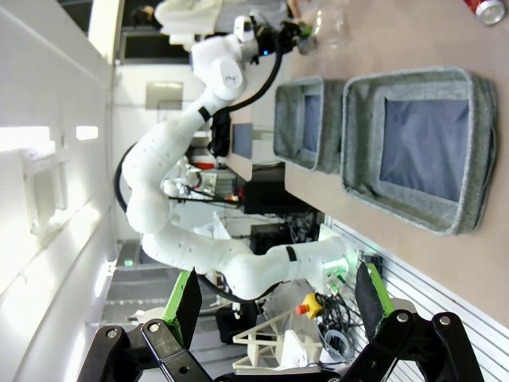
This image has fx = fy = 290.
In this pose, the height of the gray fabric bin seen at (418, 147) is 76 mm.
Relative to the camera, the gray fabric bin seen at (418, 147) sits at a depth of 437 mm.
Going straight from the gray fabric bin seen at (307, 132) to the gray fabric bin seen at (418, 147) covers 436 mm.
